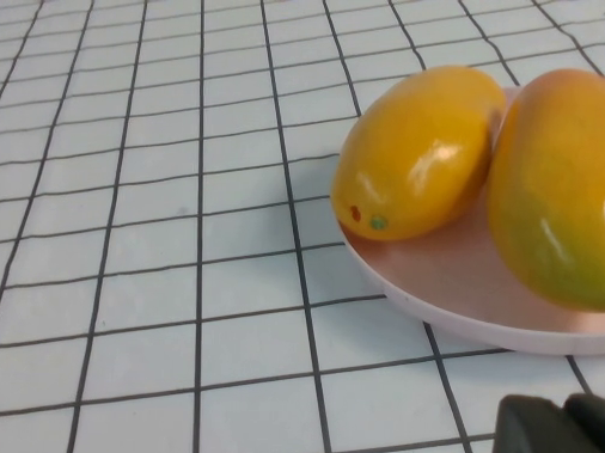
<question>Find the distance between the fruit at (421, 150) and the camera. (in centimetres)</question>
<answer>30</answer>
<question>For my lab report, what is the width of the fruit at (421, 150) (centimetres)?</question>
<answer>6</answer>
